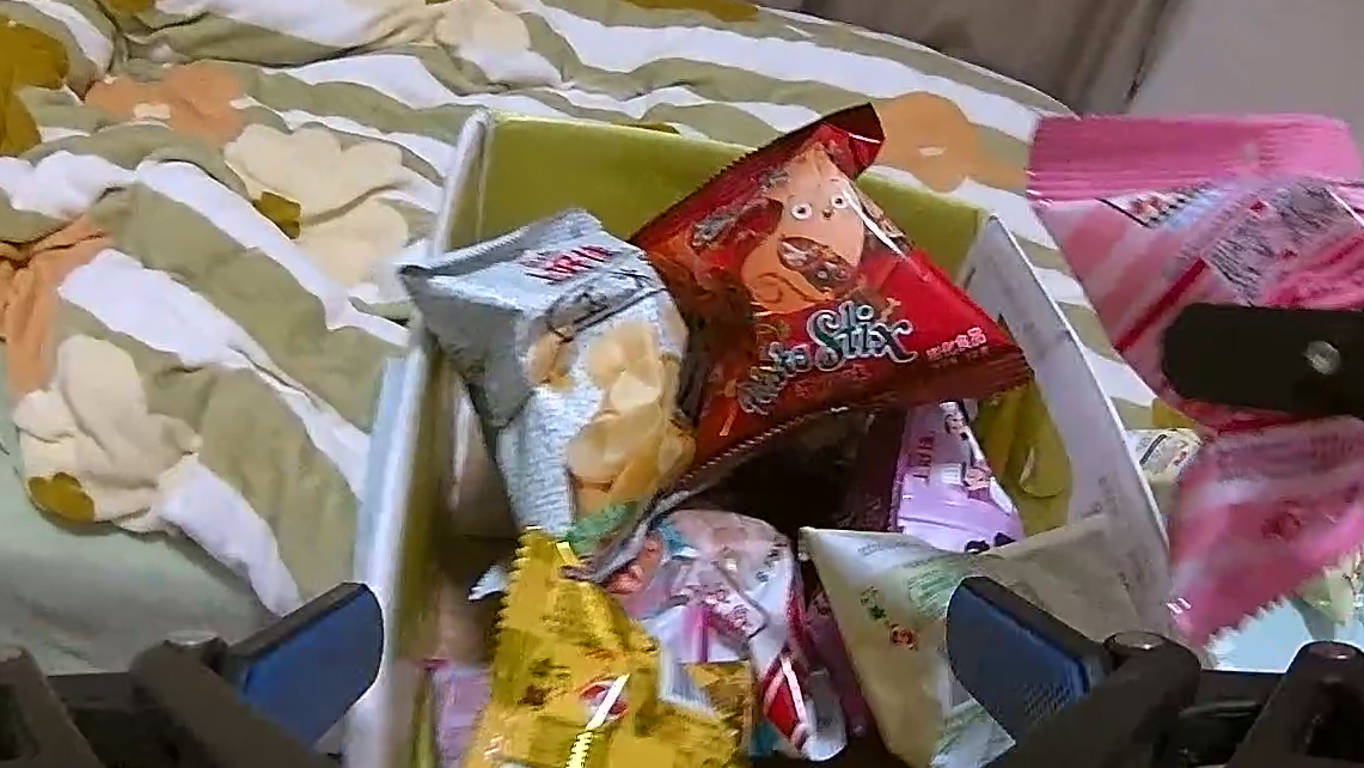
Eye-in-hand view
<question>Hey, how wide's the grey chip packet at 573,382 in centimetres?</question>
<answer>6.7</answer>
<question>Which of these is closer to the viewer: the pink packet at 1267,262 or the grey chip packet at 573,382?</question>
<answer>pink packet</answer>
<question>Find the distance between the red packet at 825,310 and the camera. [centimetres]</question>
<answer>26.7</answer>
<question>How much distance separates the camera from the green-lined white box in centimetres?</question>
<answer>36.1</answer>
